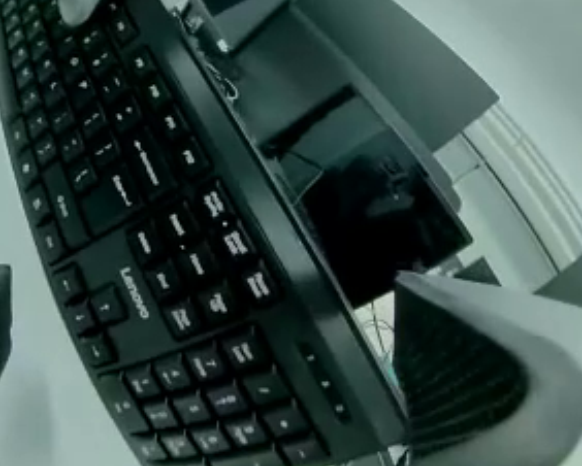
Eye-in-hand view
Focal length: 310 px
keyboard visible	True.
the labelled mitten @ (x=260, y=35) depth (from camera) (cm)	Can't see any labelled mitten.
